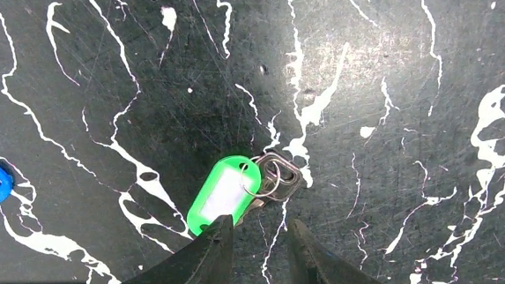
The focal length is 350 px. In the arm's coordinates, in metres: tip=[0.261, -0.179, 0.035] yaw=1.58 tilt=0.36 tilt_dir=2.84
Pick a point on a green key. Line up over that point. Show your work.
Green key: pixel (223, 196)
Going straight down, the gripper lands at: (255, 203)
Error right in the picture ≈ -0.015 m
Error up in the picture ≈ 0.007 m
Picture right, in the arm's axes = (cos(yaw), sin(yaw)) = (cos(1.58), sin(1.58)) = (-0.009, 1.000)
Picture up, in the arm's axes = (-sin(yaw), cos(yaw)) = (-1.000, -0.009)
Move = error right · picture right + error up · picture up = -0.015 · (-0.009, 1.000) + 0.007 · (-1.000, -0.009) = (-0.007, -0.015) m
New position = tip + move = (0.261, -0.179) + (-0.007, -0.015) = (0.254, -0.194) m
Length of the move = √((-0.007)² + (-0.015)²) = 0.017 m
Lined up before the move (within 0.02 m)? 0.017 < 0.02, so yes
